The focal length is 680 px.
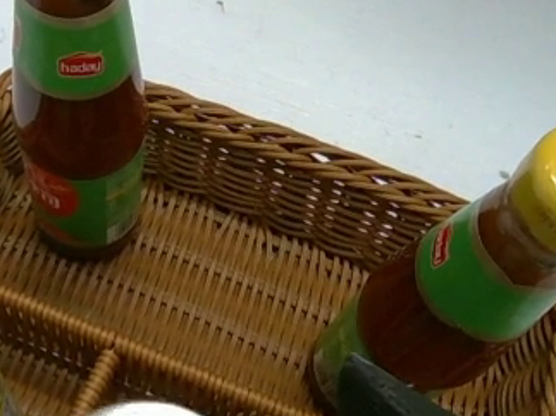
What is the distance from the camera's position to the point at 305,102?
0.424 meters

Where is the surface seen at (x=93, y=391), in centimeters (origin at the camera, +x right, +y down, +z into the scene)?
(-7.0, 7.0, 24.6)

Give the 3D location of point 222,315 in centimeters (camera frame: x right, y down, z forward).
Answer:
(-2.8, 5.3, 33.2)

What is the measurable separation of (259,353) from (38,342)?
106 millimetres

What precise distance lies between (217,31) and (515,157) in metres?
0.197

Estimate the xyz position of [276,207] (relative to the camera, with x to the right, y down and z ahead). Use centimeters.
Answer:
(-0.2, 0.0, 34.9)

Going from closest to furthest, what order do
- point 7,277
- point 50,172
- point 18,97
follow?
point 18,97 < point 50,172 < point 7,277

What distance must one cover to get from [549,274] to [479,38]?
0.334 m

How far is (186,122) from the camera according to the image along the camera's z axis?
0.324 metres

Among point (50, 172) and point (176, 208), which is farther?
point (176, 208)

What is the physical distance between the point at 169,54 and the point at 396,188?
0.574 feet

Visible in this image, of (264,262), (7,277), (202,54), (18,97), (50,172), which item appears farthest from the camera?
(202,54)

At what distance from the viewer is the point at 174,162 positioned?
0.347 metres

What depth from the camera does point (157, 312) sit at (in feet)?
1.068

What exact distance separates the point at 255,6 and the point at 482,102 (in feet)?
0.513

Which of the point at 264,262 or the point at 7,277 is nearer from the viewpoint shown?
the point at 7,277

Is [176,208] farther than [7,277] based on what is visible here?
Yes

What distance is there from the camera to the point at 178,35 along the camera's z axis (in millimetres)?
432

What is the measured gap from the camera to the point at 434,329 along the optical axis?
21.6cm

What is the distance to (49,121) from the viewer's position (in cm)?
23.5

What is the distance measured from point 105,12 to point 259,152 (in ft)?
0.436

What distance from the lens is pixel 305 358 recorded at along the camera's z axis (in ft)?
1.080

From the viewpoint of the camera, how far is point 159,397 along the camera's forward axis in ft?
0.916
